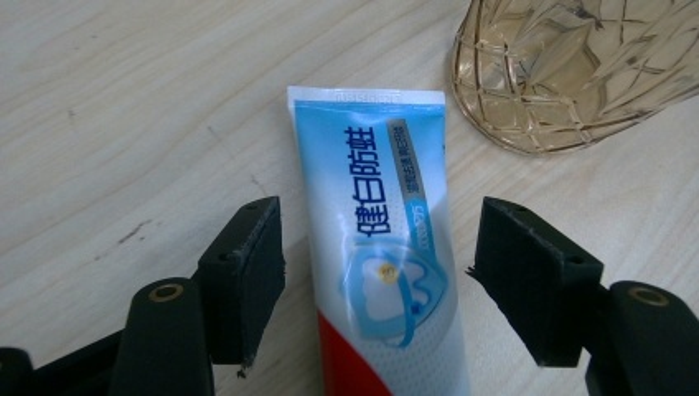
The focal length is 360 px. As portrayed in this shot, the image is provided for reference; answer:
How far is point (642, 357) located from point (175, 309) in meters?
0.073

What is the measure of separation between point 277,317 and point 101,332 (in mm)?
57

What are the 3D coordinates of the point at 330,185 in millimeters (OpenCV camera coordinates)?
(-6, -4, 114)

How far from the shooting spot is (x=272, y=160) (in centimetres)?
13.4

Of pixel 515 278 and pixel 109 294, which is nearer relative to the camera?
pixel 515 278

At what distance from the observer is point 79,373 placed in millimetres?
62

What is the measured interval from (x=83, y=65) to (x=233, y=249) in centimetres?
12.2

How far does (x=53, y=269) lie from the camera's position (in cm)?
11.9

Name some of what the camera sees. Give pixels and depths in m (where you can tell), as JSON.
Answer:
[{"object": "amber cut-glass mug", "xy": [567, 68]}, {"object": "tube", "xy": [379, 240], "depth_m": 0.107}]

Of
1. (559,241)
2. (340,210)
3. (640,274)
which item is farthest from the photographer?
(640,274)

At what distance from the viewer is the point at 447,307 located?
0.347ft

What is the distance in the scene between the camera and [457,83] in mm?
140

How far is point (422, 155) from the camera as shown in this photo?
0.121m

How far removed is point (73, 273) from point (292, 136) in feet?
0.288

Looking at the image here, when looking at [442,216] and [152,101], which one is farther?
[152,101]

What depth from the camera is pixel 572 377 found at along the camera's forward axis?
0.398 feet

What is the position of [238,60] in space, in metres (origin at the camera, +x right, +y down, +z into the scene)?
(-0.045, -0.056, 0.144)

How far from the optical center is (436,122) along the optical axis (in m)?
0.129
